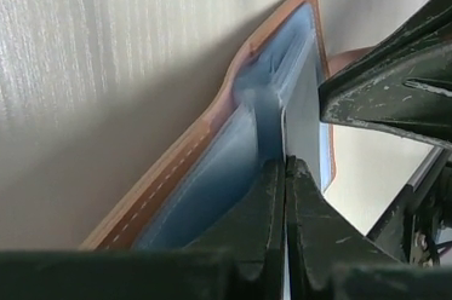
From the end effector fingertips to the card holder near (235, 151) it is 2.3 cm.
